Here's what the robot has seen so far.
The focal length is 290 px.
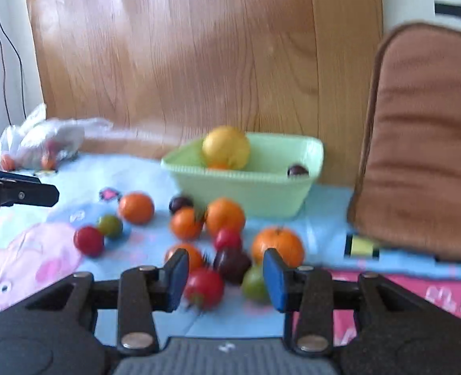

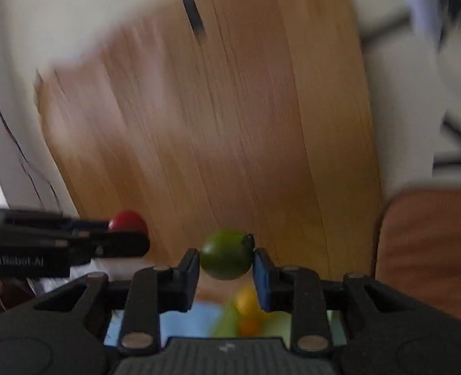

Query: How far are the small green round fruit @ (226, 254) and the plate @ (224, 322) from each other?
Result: 35.4 cm
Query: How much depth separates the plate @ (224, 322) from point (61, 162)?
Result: 24.8 cm
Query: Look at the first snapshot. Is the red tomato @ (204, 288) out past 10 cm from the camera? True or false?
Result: true
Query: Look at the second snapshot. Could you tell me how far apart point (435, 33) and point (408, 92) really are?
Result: 8.2 cm
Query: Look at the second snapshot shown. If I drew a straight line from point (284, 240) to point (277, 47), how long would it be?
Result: 28.4 cm
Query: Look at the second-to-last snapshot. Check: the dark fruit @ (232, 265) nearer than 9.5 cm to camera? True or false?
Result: false
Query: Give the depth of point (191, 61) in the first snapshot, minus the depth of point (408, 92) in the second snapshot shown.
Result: 13.2 cm
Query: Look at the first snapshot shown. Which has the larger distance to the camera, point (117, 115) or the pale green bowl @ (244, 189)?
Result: point (117, 115)
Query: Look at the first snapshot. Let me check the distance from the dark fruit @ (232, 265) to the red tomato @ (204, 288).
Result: 3.3 cm
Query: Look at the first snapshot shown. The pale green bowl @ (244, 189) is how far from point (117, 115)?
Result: 38.4 cm
